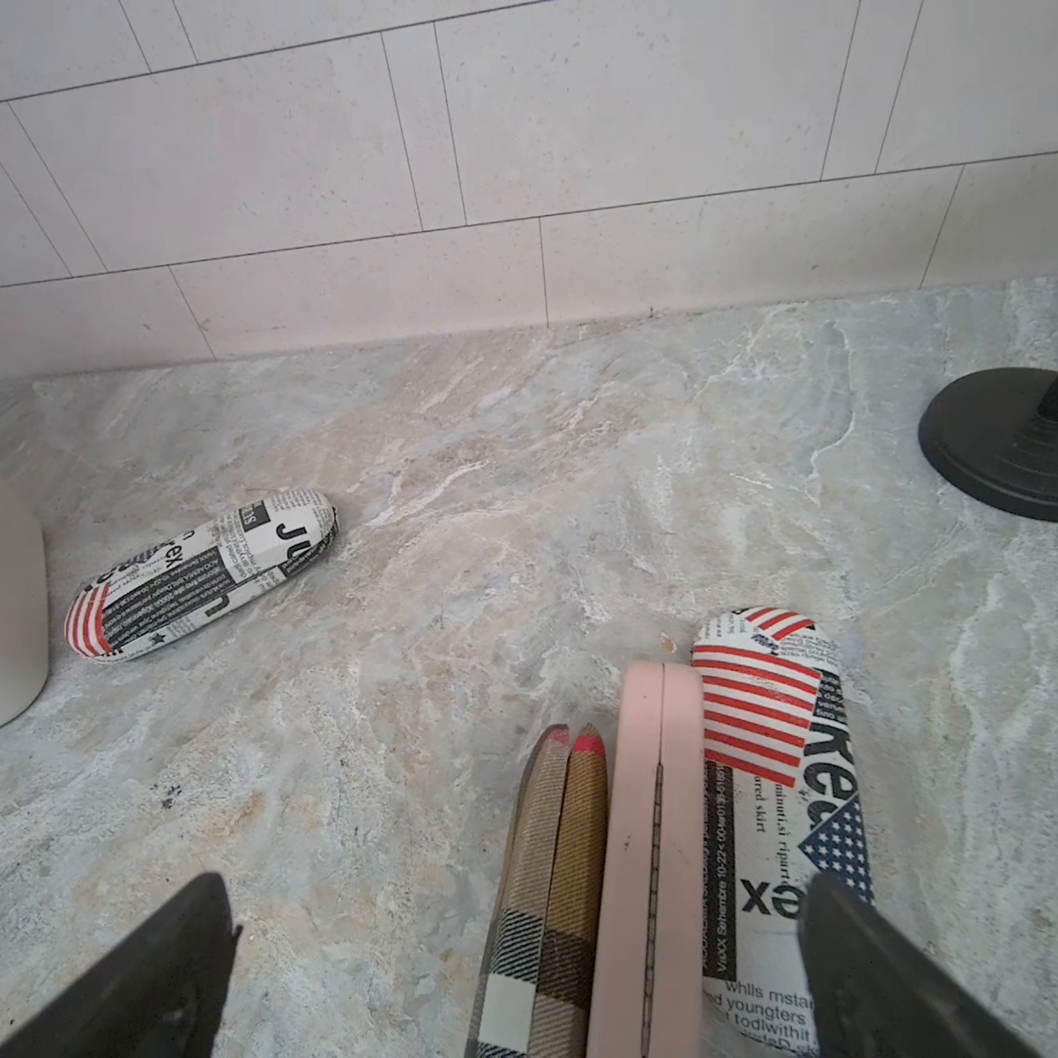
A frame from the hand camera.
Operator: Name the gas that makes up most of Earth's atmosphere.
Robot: Nitrogen makes up most of Earth's atmosphere.
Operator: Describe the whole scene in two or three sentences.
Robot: Several elongated cases rest on a marbled grey and beige surface in front of a pale wall with thin dark lines. Two have a newsprint pattern with American flag motifs, and near the bottom there are also a plain pink one and a plaid one. A round black base is at the right edge, part of a white object shows at the left, and dark gripper fingers appear in the lower corners.
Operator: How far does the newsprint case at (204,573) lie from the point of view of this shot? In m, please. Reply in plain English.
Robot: The newsprint case at (204,573) is at a depth of 0.343 metres.
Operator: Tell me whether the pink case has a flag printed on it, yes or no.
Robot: No, the pink case is plain.
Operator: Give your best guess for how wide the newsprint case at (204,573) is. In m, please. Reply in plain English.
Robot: The newsprint case at (204,573) is roughly 0.054 metres across.
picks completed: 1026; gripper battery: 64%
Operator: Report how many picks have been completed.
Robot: 1026 picks have been completed.
